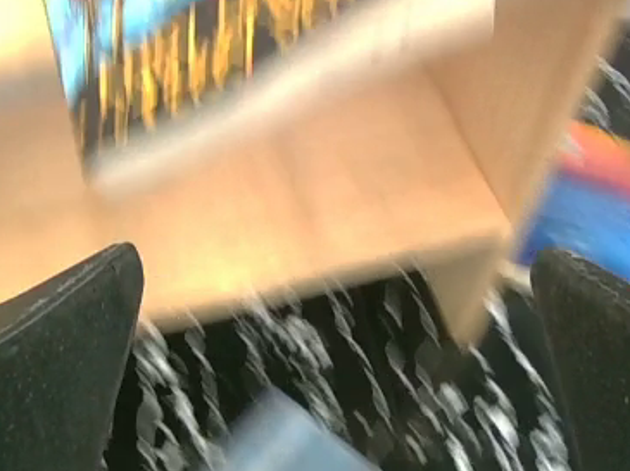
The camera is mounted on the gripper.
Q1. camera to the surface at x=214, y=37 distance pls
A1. The surface at x=214, y=37 sits about 20.6 centimeters away.

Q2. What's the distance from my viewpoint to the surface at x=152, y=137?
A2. It's about 20.4 centimeters away.

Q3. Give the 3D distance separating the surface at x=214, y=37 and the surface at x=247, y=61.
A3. ~1.5 centimeters

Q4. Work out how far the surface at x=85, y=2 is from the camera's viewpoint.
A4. The surface at x=85, y=2 sits about 22.0 centimeters away.

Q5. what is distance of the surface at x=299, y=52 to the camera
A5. Somewhere near 19.7 centimeters.

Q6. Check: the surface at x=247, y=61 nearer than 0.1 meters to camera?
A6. No.

